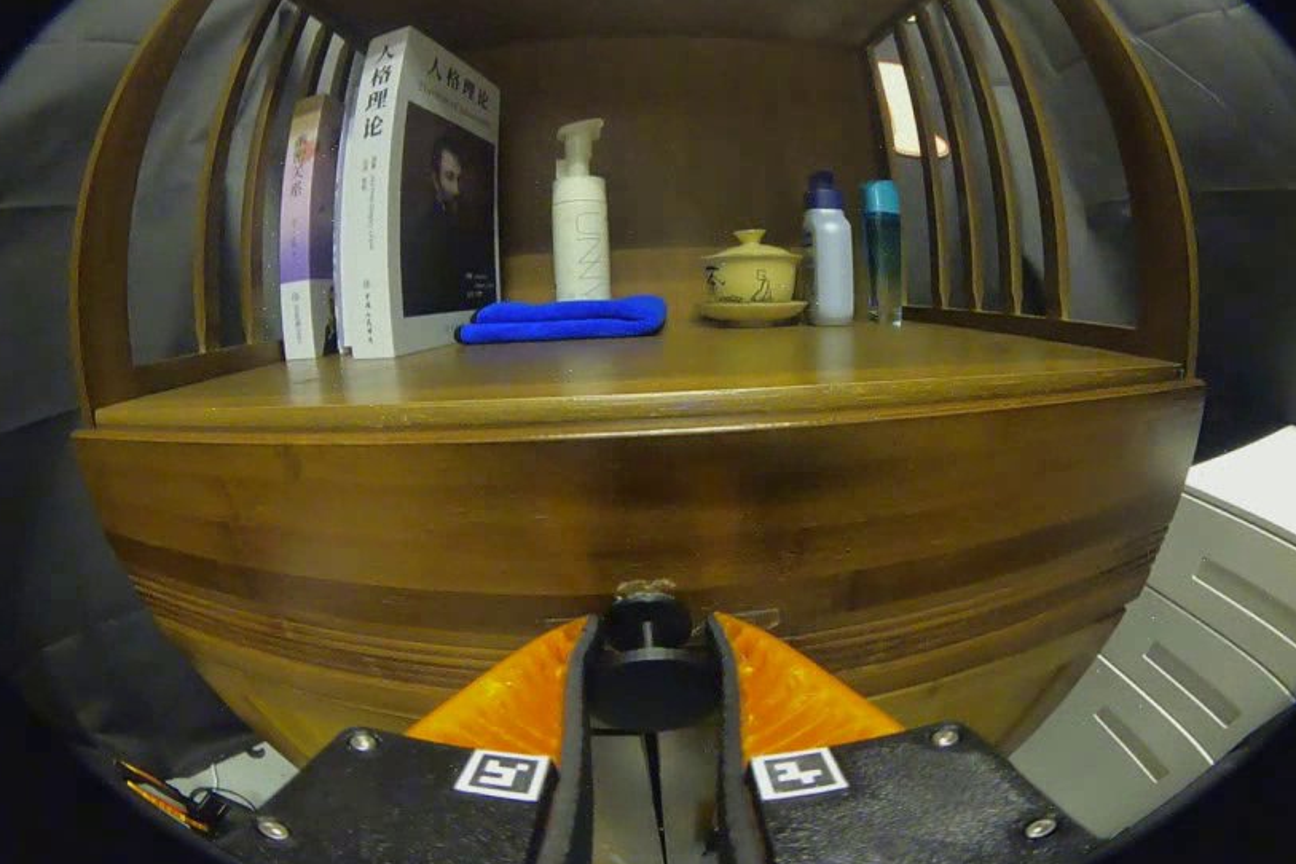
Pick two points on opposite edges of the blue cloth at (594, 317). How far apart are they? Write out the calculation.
Real size ≈ 14.1 cm
Edges: (465, 324), (666, 314)
Size in the image = √((666 − 465)² + (324 − 314)²) = 201 px
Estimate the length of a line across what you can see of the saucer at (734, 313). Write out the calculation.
Real size ≈ 7.7 cm
Edges: (700, 313), (801, 312)
Size in the image = √((801 − 700)² + (313 − 312)²) = 101 px
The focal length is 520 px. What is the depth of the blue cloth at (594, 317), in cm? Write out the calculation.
Depth = focal length × real size ÷ size in the image = 520 × 14.1 ÷ 201 = 36.5 cm
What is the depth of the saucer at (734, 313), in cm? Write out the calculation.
Depth = focal length × real size ÷ size in the image = 520 × 7.7 ÷ 101 = 39.6 cm
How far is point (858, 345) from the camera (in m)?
0.26
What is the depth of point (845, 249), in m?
0.36
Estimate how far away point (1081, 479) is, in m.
0.15
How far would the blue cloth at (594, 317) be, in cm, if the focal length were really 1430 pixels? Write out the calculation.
Depth = focal length × real size ÷ size in the image = 1430 × 14.1 ÷ 201 = 100.3 cm
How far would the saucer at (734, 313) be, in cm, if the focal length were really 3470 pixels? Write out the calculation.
Depth = focal length × real size ÷ size in the image = 3470 × 7.7 ÷ 101 = 264.5 cm
